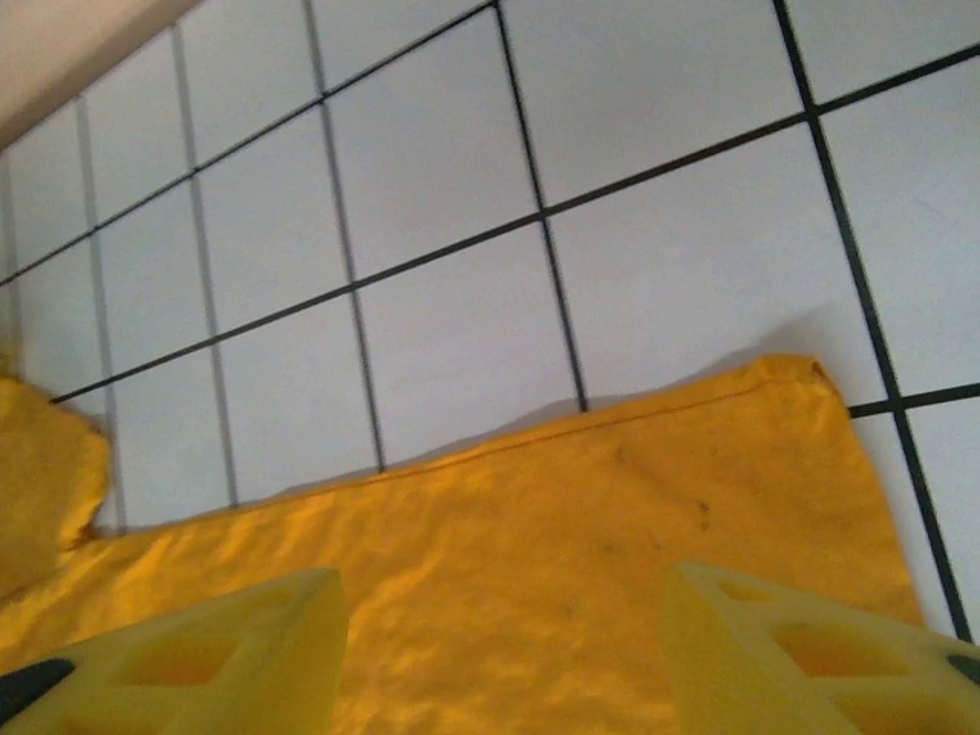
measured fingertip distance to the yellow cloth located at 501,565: 6.1 inches
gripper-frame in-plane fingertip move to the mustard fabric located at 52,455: 11.5 inches to the left and 6.0 inches down
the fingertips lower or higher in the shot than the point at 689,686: higher
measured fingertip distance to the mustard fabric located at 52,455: 16.5 inches
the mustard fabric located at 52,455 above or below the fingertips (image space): above
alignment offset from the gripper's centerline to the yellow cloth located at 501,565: 0.1 inches to the right and 4.1 inches down
